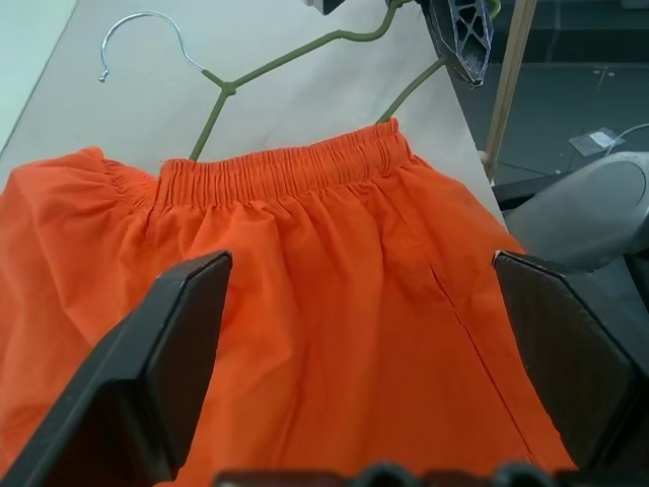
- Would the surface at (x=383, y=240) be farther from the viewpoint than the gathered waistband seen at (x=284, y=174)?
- no
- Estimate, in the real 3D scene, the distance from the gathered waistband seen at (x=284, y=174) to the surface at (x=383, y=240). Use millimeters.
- about 73mm
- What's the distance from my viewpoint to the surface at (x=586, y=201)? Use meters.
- about 0.360m
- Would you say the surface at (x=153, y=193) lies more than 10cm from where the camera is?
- yes
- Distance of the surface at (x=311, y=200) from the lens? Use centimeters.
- about 22.8cm
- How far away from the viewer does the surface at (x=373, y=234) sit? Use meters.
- about 0.202m
